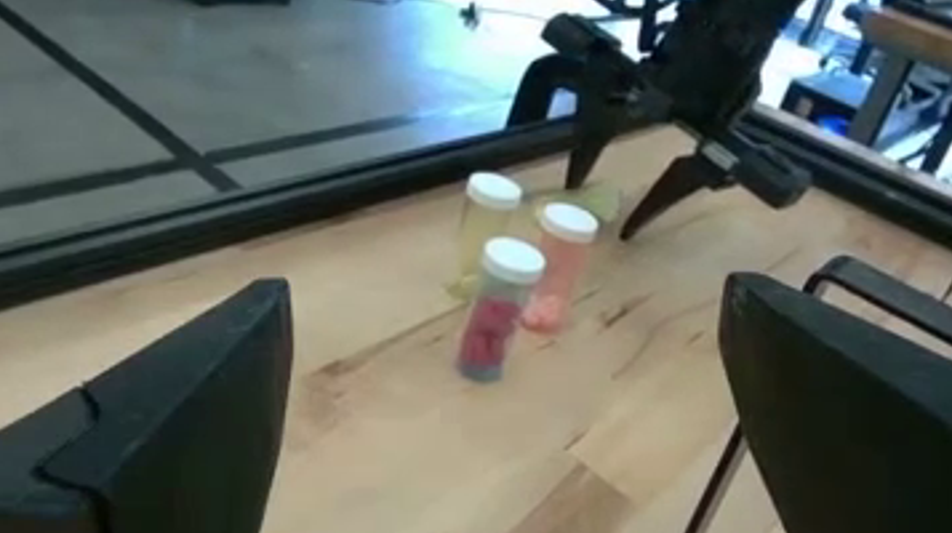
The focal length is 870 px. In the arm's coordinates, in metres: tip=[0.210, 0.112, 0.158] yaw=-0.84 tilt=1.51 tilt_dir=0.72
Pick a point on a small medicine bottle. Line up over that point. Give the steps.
Small medicine bottle: pixel (510, 265)
Spot straight below the gripper: below the picture
Offset right in the picture: about 0.056 m
Offset up in the picture: about 0.227 m
Picture right, in the arm's axes = (cos(yaw), sin(yaw)) = (cos(-0.84), sin(-0.84)) = (0.667, -0.745)
Picture up, in the arm's axes = (-sin(yaw), cos(yaw)) = (0.745, 0.667)
Move = offset right * picture right + offset up * picture up = 0.056 * (0.667, -0.745) + 0.227 * (0.745, 0.667) = (0.206, 0.110) m
Target = tip + move = (0.210, 0.112) + (0.206, 0.110) = (0.416, 0.222) m
Distance to move = sqrt(0.206^2 + 0.110^2) = 0.234 m
Lined up to begin with (within 0.02 m)? 0.234 >= 0.02, so no
